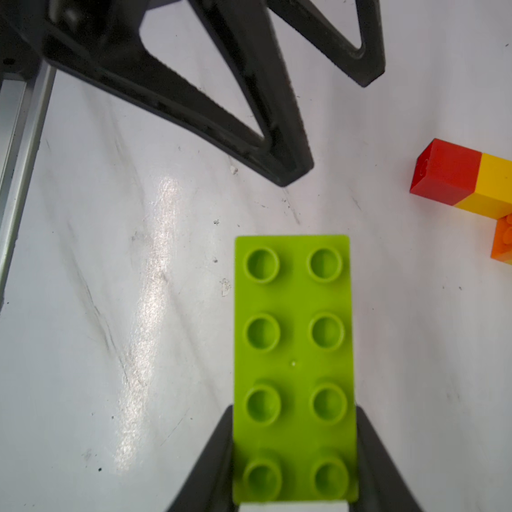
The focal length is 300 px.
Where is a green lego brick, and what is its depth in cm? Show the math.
Pixel: (295, 408)
Edge pixels: (234, 370), (353, 369)
Apparent span = √((353 - 234)² + (370 - 369)²) = 119 px
Actual span ≈ 3.0 cm
Distance from the camera = focal length × actual span / apparent span = 300 × 3.0 / 119 = 7.6 cm
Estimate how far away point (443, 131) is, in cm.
27.2
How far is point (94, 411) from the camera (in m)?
0.232
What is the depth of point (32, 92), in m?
0.279
